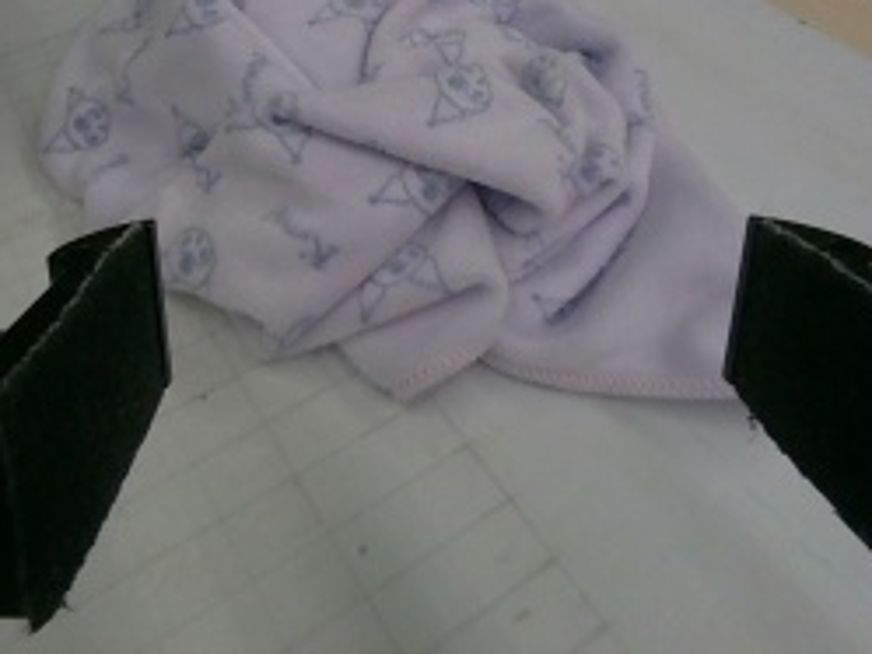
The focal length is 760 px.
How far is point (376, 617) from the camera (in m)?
0.194
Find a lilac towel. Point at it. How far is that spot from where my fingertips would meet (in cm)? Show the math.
Where the fingertips would meet: pixel (426, 278), depth ~ 11.2 cm
Lilac towel: pixel (369, 124), depth ~ 22.6 cm
Ahead = object depth - fingertip depth = 22.6 - 11.2 = 11.4 cm
Right of the fingertips ~ -0.8 cm
Down from the fingertips ~ -3.9 cm
Total distance = sqrt(ahead**2 + right**2 + down**2) = sqrt(11.4**2 + (-0.8)**2 + (-3.9)**2) = 12.1 cm
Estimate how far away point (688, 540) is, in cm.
20.4
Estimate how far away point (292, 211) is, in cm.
22.8
